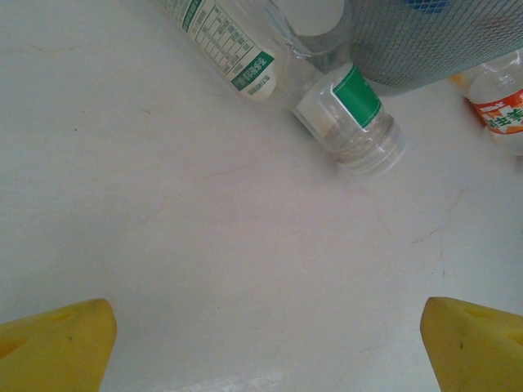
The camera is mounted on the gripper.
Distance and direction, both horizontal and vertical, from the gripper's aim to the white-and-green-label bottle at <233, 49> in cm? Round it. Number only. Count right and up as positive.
[-2, 7]
